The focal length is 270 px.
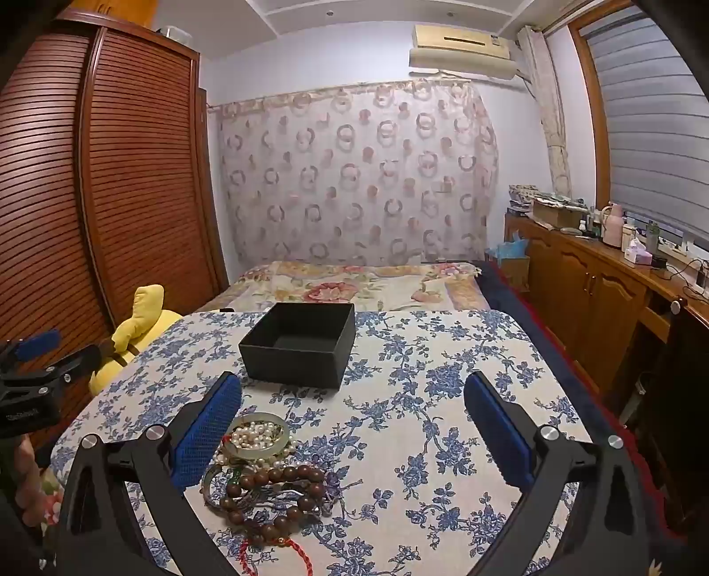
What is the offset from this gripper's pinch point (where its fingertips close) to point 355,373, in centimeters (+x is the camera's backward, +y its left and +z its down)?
(-22.1, -0.2, 6.2)

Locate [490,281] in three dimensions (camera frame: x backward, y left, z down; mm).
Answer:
(-1252, -691, -90)

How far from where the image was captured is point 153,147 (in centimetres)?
80.1

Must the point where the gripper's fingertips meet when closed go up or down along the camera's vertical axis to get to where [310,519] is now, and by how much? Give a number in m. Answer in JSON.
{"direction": "down", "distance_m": 0.146}

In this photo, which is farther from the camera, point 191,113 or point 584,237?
point 584,237

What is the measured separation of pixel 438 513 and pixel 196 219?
4.883 feet

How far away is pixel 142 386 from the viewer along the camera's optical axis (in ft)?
1.046

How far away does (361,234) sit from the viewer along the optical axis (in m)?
2.196

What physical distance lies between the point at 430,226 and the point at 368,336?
1897 mm

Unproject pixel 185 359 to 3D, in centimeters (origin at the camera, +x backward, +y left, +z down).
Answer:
(-39.2, 28.3, 10.2)

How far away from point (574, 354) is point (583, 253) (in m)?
0.566

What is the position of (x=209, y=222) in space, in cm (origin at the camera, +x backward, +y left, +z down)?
(-132.7, 79.8, -42.5)

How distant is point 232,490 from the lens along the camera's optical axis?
169mm

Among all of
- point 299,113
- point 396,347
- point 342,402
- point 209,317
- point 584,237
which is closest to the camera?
point 342,402

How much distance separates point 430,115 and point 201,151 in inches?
65.69

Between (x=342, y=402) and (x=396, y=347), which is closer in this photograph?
(x=342, y=402)

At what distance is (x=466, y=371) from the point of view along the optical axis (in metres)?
0.329

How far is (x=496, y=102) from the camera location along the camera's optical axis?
5.194 ft

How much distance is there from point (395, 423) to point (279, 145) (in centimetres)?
225.8

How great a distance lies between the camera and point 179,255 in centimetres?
108.7

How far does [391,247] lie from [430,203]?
1.595 ft

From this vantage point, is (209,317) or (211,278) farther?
(211,278)

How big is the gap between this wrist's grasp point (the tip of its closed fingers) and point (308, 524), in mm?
157

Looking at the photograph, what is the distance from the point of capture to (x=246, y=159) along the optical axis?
1981 millimetres

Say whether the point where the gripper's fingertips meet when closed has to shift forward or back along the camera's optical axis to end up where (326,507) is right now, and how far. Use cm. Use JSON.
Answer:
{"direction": "forward", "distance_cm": 4.5}

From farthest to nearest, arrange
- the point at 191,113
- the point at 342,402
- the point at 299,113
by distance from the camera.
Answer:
the point at 299,113, the point at 191,113, the point at 342,402

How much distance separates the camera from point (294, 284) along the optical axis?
141.8cm
